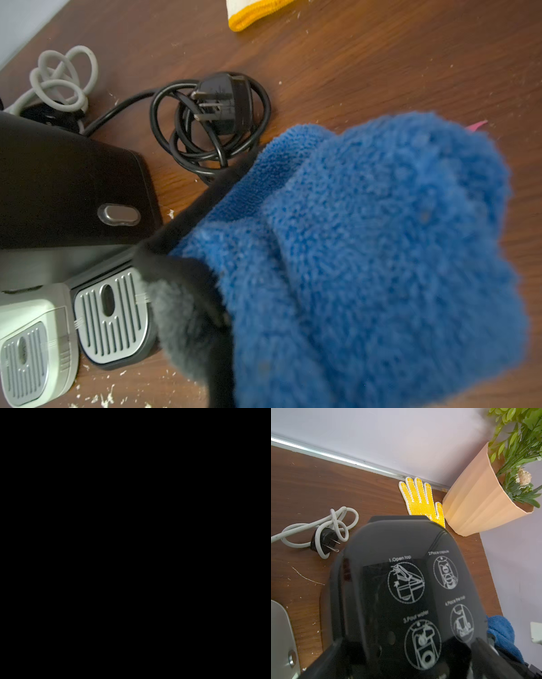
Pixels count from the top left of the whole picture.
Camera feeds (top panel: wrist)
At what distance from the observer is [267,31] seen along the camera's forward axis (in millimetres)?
212

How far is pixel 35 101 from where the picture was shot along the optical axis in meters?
0.248

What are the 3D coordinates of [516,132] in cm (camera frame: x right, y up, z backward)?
(15.0, 4.1, -14.2)

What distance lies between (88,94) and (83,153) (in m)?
0.148

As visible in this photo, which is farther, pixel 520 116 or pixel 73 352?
pixel 73 352

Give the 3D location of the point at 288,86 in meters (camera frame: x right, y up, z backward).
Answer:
(0.016, 0.095, -0.200)

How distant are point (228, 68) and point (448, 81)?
0.181 meters

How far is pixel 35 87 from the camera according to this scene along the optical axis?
0.784ft

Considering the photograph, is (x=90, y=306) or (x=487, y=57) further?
(x=90, y=306)

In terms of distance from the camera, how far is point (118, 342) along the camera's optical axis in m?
0.210

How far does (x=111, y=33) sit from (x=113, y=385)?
40.6 cm

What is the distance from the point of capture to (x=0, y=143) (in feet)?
0.473

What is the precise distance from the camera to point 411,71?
0.166m

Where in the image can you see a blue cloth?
(372,247)

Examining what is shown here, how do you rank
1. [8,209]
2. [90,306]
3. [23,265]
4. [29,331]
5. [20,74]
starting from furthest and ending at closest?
[20,74] > [29,331] > [90,306] > [23,265] > [8,209]

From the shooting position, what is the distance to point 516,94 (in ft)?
0.471

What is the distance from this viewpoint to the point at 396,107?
16.8 centimetres

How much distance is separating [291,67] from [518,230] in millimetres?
190
